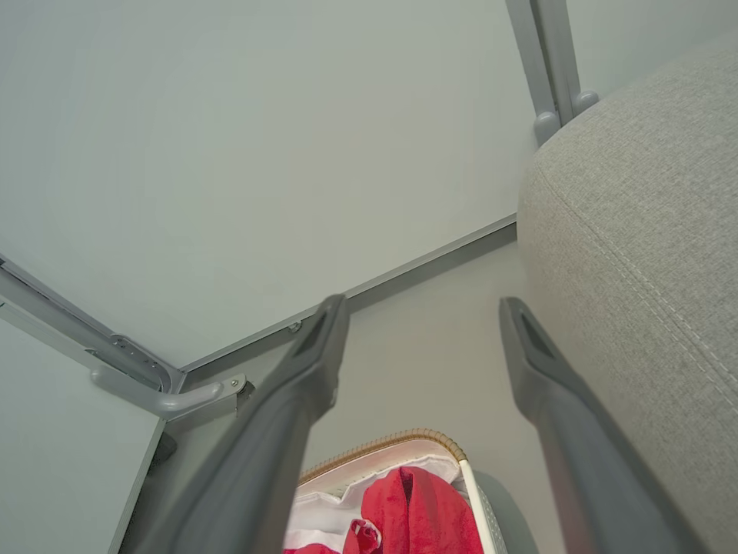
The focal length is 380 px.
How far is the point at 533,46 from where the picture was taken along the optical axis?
20.63 inches

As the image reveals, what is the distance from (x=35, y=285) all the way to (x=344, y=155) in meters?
0.65

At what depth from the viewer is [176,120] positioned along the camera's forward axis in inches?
22.93

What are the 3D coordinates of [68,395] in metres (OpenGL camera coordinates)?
(-0.523, -0.207, -0.700)

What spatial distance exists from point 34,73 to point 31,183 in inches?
7.42

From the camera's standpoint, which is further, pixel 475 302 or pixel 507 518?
pixel 475 302

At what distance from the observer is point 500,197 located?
673 mm

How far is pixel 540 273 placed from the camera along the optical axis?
1.102 feet

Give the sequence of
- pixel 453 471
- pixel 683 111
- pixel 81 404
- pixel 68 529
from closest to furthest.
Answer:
pixel 683 111, pixel 453 471, pixel 68 529, pixel 81 404

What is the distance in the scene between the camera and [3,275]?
0.73 m

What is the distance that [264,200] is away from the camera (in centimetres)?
67.1

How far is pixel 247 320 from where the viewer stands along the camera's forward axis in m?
0.85

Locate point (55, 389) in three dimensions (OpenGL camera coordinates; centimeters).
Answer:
(-53.5, -19.3, -68.7)

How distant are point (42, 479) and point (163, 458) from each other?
0.27 metres

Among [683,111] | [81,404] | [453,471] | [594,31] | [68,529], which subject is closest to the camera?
[683,111]

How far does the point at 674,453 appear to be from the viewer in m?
0.18

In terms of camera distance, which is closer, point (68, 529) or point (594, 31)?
point (594, 31)

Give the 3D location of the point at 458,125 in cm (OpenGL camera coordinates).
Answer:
(14.4, 24.3, -59.2)

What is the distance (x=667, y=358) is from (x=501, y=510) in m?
0.36

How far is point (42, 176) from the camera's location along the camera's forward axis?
629 mm

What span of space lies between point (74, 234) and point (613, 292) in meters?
0.83

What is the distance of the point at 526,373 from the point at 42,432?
2.707ft
